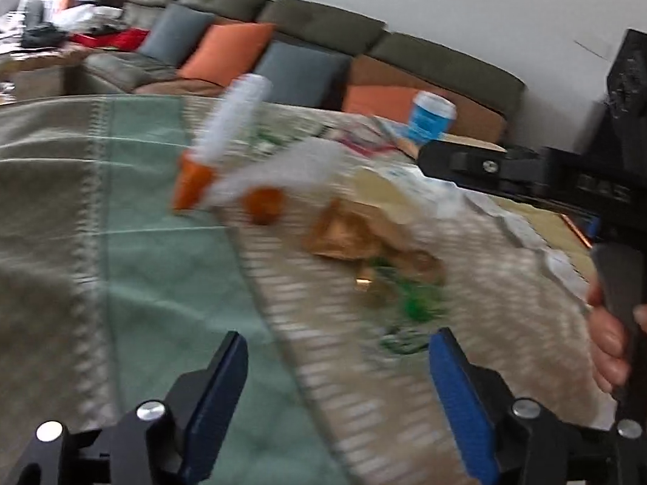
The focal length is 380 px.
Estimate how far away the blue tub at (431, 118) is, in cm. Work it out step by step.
Actual size ~ 5.9 cm
Edge pixels: (409, 114), (449, 127)
Size in pixels = sqrt((449 - 409)**2 + (127 - 114)**2) = 42 px
Distance = focal length * actual size / size in pixels = 380 * 5.9 / 42 = 53.4 cm
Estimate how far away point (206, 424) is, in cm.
7.4
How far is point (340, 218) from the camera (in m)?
0.239
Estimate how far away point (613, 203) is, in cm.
10.5
